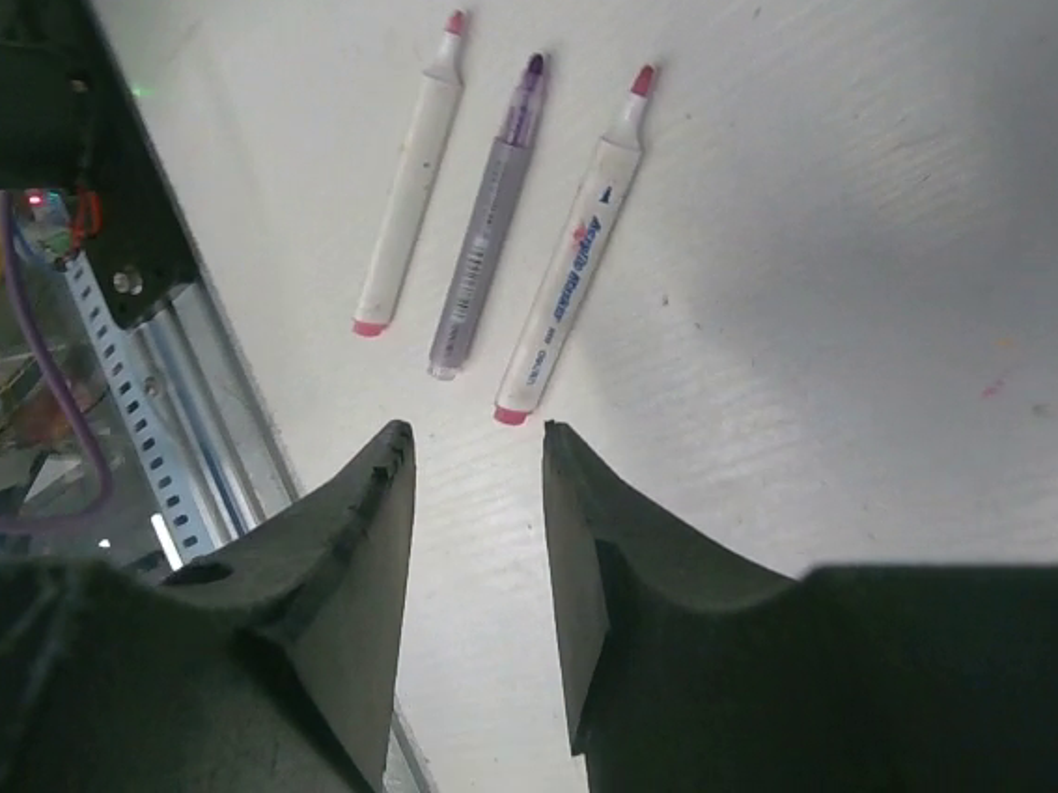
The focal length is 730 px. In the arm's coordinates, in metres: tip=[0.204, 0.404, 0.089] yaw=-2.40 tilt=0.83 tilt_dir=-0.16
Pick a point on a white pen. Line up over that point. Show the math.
White pen: at (605, 185)
Where the gripper would land: (632, 354)
Error right in the image ≈ -0.008 m
Error up in the image ≈ 0.047 m
Image right, in the arm's axes = (cos(yaw), sin(yaw)) = (cos(-2.40), sin(-2.40)) = (-0.737, -0.675)
Image up, in the arm's axes = (-sin(yaw), cos(yaw)) = (0.675, -0.737)
Move = error right · image right + error up · image up = -0.008 · (-0.737, -0.675) + 0.047 · (0.675, -0.737) = (0.038, -0.029) m
New position = tip + move = (0.204, 0.404) + (0.038, -0.029) = (0.242, 0.375) m
Length of the move = √(0.038² + (-0.029)²) = 0.048 m
Already lined up (within 0.02 m)? 0.048 ≥ 0.02, so no
